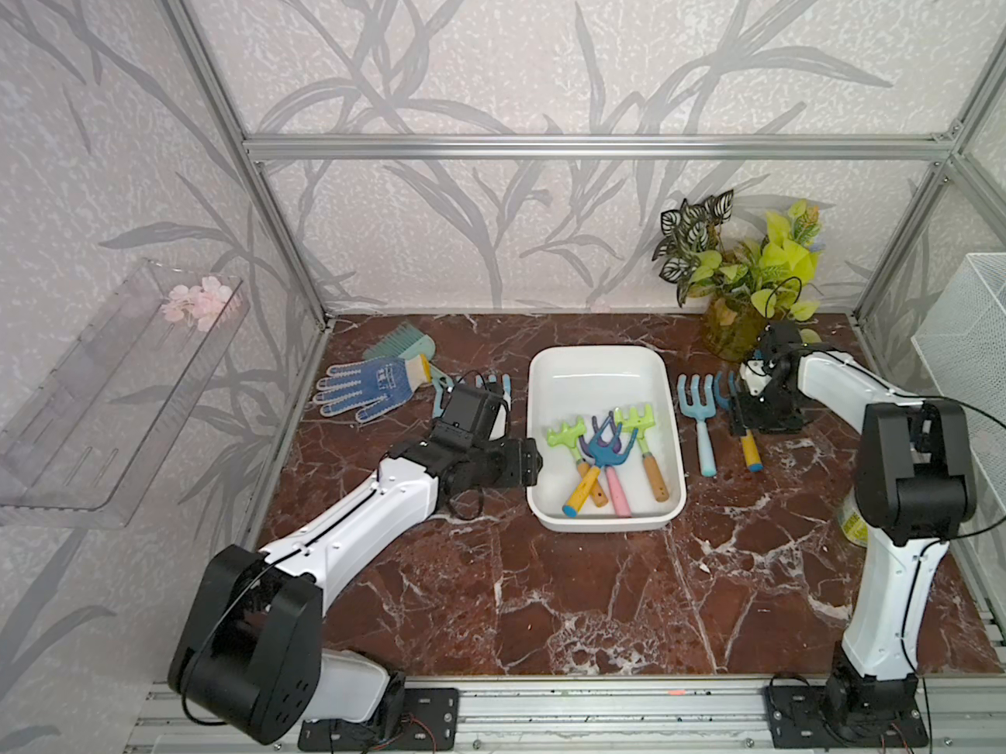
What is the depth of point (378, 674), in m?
0.64
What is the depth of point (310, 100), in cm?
91.9
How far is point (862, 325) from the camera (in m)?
1.26
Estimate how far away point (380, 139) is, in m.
0.96
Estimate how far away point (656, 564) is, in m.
0.89
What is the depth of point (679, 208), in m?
1.08
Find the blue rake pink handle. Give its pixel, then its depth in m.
(606, 449), 0.997 m
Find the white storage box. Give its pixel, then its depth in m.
(572, 380), 1.111 m
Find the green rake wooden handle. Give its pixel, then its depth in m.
(640, 420), 1.043 m
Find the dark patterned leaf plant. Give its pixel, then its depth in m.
(687, 230), 1.055 m
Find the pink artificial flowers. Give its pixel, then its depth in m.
(210, 304), 0.766 m
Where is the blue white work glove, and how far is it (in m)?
(369, 389), 1.100 m
